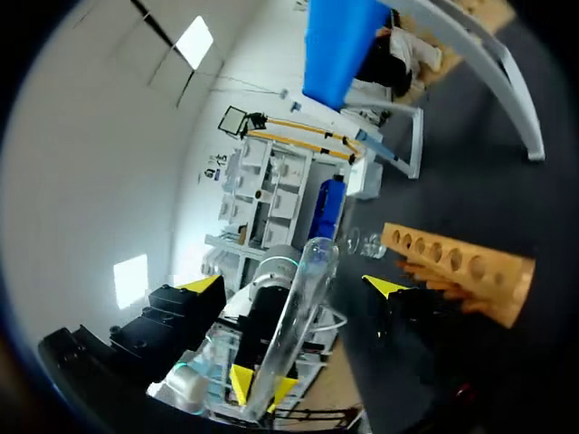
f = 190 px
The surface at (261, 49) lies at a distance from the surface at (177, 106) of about 1.7 m.
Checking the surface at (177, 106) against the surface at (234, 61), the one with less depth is the surface at (177, 106).
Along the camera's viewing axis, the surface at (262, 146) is 1.8 m out.
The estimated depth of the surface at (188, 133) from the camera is 2.2 m.
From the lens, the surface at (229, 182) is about 2.4 m away.
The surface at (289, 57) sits 2.3 m from the camera.
